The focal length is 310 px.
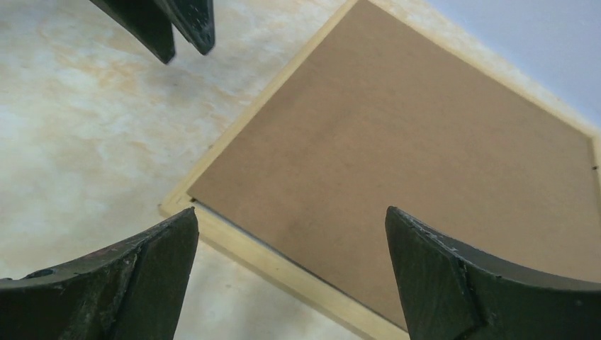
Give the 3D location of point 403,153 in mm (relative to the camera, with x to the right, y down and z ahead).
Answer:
(105, -19, 312)

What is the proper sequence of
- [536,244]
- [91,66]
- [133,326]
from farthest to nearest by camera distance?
[536,244]
[91,66]
[133,326]

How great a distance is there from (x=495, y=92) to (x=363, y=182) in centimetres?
29.0

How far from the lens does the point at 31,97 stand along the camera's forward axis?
238 mm

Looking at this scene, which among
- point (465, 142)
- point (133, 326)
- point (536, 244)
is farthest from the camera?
point (465, 142)

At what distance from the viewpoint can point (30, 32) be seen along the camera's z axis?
0.268 meters

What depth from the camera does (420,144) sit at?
1.073 feet

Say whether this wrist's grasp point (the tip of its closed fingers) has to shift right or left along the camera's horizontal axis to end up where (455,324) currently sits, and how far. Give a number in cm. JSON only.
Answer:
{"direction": "right", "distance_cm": 4.7}

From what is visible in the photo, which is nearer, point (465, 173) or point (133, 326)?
point (133, 326)

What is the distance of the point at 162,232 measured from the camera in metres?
0.108

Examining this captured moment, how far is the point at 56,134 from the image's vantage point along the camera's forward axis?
229 mm

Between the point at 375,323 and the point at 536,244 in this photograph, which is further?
the point at 536,244

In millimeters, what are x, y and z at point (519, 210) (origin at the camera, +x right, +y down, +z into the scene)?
(232, 40, 321)

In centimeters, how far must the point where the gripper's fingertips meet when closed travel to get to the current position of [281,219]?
8.5

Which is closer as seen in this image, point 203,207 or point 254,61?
point 203,207

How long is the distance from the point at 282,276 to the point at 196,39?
6.51 inches

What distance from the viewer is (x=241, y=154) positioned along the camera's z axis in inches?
9.88

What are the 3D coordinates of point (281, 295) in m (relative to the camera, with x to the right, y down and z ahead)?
(-0.014, 0.087, 0.217)

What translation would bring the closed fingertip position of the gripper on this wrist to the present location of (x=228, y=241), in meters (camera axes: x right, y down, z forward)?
(-0.047, 0.028, 0.067)

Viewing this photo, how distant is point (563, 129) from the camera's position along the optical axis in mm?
433

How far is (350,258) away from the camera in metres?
0.234

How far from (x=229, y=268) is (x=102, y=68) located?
212 millimetres

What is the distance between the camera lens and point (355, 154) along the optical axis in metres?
0.293

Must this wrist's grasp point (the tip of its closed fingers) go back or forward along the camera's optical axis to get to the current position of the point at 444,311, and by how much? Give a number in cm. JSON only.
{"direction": "back", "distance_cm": 5.9}

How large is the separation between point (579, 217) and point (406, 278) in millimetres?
354

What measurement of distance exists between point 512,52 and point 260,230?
1.785 feet

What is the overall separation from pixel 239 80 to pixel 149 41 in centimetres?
10.8
